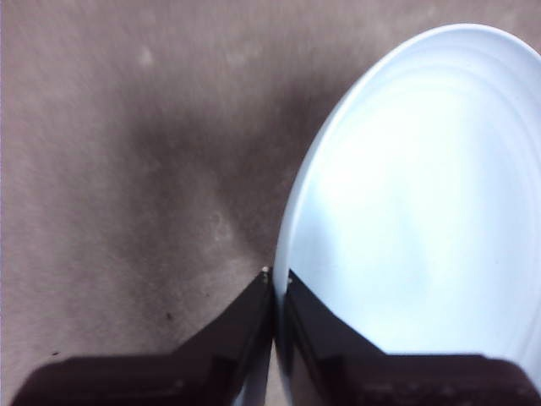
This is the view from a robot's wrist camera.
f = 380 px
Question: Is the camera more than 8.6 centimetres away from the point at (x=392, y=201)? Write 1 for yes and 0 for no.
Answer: 1

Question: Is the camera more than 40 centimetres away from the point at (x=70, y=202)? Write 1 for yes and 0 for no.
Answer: 0

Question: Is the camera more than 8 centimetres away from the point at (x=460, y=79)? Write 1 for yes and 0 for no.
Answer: 1

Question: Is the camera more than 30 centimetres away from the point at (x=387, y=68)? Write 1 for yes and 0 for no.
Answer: 0

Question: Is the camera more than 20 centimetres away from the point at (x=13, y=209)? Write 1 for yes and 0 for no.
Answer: 1

